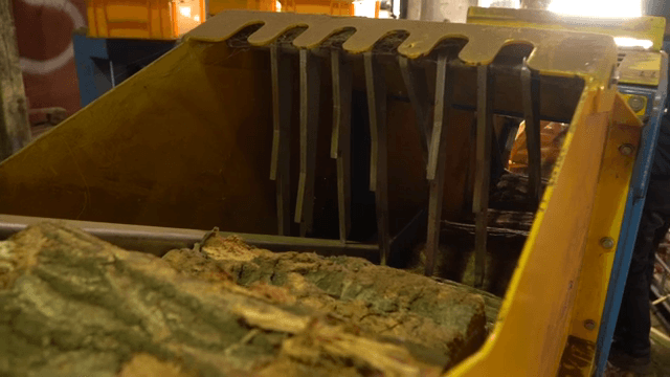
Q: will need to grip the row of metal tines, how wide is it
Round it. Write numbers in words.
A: seventy-nine centimetres
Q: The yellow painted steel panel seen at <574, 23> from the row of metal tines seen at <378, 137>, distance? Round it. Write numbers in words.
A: eighty centimetres
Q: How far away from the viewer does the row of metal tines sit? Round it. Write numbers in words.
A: two hundred forty-nine centimetres
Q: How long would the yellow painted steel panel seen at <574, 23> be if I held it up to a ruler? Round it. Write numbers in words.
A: sixty-four centimetres
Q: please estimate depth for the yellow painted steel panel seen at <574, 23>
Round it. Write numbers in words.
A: two hundred seventy-four centimetres
